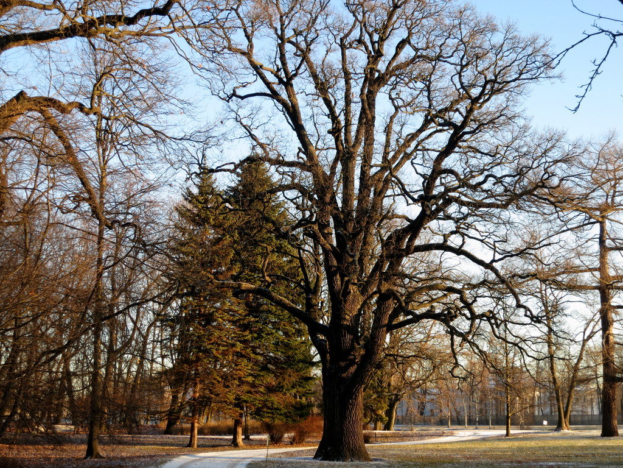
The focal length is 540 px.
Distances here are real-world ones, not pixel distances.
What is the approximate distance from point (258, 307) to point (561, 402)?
24.5 m

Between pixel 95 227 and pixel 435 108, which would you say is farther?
pixel 435 108

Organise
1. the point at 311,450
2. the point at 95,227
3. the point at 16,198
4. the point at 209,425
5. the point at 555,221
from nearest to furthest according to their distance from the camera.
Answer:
the point at 16,198
the point at 95,227
the point at 555,221
the point at 311,450
the point at 209,425

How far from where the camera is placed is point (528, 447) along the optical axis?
23.1 meters

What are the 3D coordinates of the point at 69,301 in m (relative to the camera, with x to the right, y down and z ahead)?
(-4.13, 1.15, 9.25)

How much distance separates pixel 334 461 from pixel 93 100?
486 inches

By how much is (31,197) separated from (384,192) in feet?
38.0

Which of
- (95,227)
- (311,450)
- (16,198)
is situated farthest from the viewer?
(311,450)

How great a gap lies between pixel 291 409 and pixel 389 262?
14.9 metres

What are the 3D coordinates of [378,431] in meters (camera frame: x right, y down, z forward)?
(4.85, 14.33, 39.50)

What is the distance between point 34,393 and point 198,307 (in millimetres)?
17423

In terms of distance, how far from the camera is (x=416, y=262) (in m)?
23.6

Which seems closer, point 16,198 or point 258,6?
point 16,198

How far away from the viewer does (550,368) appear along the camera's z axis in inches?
1318

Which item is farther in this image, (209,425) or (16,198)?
(209,425)

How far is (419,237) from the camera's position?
20719 mm

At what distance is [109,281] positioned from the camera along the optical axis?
1157 centimetres

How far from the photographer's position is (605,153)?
26.2 meters

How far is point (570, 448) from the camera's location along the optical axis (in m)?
21.2

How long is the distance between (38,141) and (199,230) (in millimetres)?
11848

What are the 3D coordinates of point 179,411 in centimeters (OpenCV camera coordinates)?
(-624, 833, 2556)

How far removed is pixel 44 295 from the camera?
8.27m

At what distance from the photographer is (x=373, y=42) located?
17688mm
